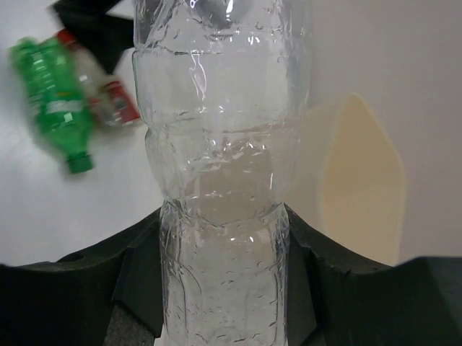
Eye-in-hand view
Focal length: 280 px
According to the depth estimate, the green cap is 13.7 inches from the camera.
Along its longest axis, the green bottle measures 6.3 inches.
